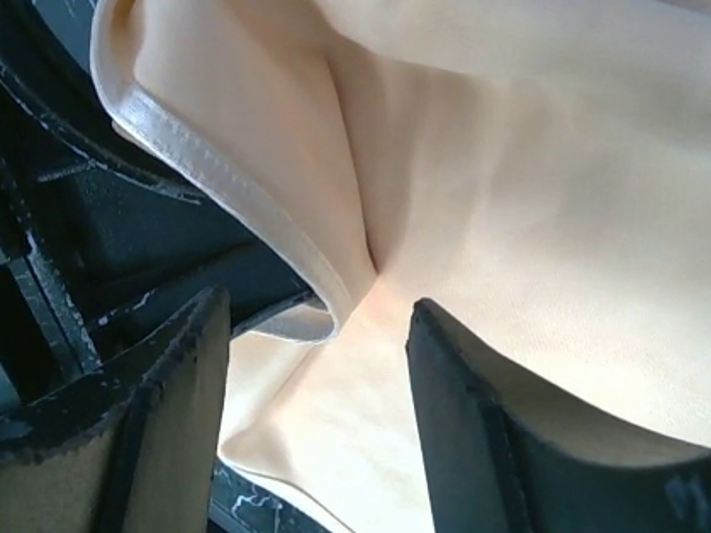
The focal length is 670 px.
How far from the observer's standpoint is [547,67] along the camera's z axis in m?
0.147

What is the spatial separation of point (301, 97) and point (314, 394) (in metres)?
0.133

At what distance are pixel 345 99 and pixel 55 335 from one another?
0.097 m

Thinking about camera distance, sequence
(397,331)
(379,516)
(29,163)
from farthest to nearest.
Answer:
(379,516)
(397,331)
(29,163)

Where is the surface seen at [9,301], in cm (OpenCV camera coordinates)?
(-8.1, 0.8, 15.1)

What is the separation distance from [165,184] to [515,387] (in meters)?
0.101

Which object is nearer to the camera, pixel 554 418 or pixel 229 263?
pixel 554 418

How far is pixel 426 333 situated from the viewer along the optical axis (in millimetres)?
123

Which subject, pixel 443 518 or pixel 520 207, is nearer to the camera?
pixel 443 518

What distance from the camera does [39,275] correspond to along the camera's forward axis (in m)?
0.150

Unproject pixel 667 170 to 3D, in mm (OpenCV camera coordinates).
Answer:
(68, -21, 147)

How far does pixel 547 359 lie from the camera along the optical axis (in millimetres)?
189

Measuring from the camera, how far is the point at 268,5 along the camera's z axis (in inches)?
5.73

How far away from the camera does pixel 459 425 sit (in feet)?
0.317

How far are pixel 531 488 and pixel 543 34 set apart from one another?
10.7 cm

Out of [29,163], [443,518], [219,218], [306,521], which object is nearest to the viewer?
[443,518]

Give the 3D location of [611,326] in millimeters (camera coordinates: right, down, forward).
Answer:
(65, 15, 173)

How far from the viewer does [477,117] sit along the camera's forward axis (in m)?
0.167

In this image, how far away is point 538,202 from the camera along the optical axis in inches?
6.64

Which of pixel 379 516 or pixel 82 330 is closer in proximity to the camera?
pixel 82 330

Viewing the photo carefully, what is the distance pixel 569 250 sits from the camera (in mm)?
170

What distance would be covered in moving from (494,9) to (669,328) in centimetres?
8.7

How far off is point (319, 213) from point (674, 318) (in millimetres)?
88
